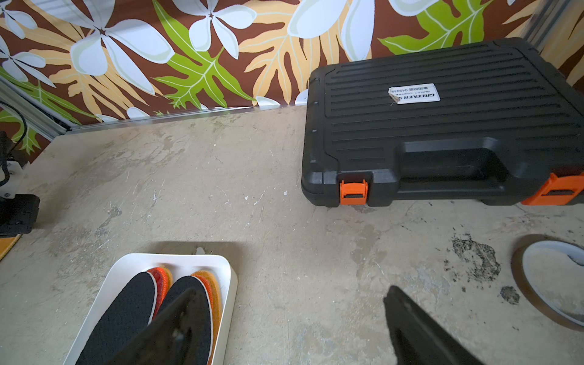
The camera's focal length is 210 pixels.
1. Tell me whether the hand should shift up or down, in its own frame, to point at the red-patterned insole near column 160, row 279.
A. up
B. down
B
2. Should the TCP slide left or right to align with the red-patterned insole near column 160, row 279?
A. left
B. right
A
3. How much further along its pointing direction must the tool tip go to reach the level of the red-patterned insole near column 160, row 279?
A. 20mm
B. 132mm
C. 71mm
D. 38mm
B
